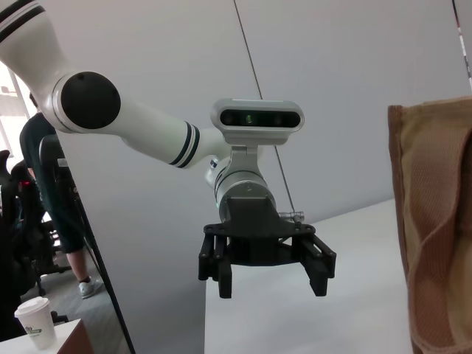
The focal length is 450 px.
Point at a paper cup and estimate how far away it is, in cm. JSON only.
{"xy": [33, 313], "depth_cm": 120.4}
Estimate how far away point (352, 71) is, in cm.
84.6
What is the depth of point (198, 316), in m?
0.91
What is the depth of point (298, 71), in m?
0.84
